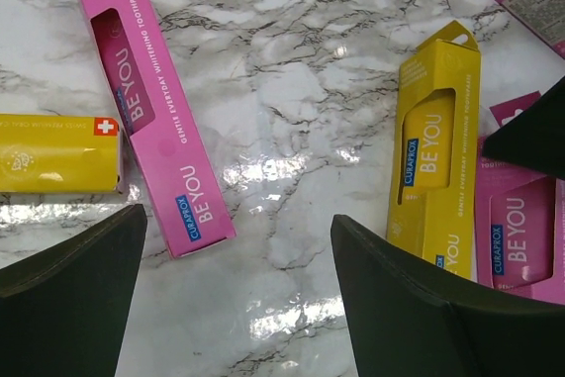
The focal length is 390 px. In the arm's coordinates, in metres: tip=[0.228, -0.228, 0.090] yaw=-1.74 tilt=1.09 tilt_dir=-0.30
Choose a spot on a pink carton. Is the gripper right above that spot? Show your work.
Pink carton: pixel (192, 214)
Where the gripper would land: (218, 231)
Gap right in the image ≈ -0.013 m
Gap up in the image ≈ 0.008 m
Image right, in the arm's axes = (cos(yaw), sin(yaw)) = (cos(-1.74), sin(-1.74)) = (-0.168, -0.986)
Image up, in the arm's axes = (-sin(yaw), cos(yaw)) = (0.986, -0.168)
Move = gap right × image right + gap up × image up = -0.013 × (-0.168, -0.986) + 0.008 × (0.986, -0.168) = (0.010, 0.011) m
Goal = tip + move = (0.228, -0.228) + (0.010, 0.011) = (0.238, -0.217) m
Distance to move = √(0.010² + 0.011²) = 0.015 m
Lined up (within 0.02 m)? 0.015 < 0.02, so yes
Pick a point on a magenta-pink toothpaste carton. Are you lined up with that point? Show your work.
Magenta-pink toothpaste carton: pixel (519, 202)
Where the gripper would land: (218, 231)
Gap right in the image ≈ 0.189 m
Gap up in the image ≈ 0.019 m
Image right, in the arm's axes = (cos(yaw), sin(yaw)) = (cos(-1.74), sin(-1.74)) = (-0.168, -0.986)
Image up, in the arm's axes = (-sin(yaw), cos(yaw)) = (0.986, -0.168)
Move = gap right × image right + gap up × image up = 0.189 × (-0.168, -0.986) + 0.019 × (0.986, -0.168) = (-0.013, -0.190) m
Goal = tip + move = (0.228, -0.228) + (-0.013, -0.190) = (0.215, -0.418) m
Distance to move = √((-0.013)² + (-0.190)²) = 0.190 m
Lined up (within 0.02 m)? 0.190 ≥ 0.02, so no
